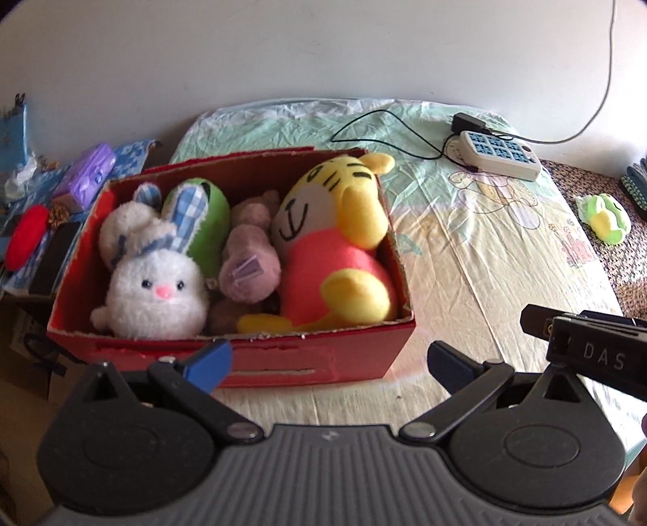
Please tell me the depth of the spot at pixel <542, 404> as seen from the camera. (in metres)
0.060 metres, roughly.
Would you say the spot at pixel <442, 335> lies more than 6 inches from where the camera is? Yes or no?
yes
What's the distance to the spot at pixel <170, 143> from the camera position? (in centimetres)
Depth: 67.5 centimetres.
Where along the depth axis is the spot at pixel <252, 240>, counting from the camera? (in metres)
0.218 metres from the camera.
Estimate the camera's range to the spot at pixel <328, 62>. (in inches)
I'd estimate 21.9 inches.
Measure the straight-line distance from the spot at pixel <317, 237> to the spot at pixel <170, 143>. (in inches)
Straight line: 27.4 inches.
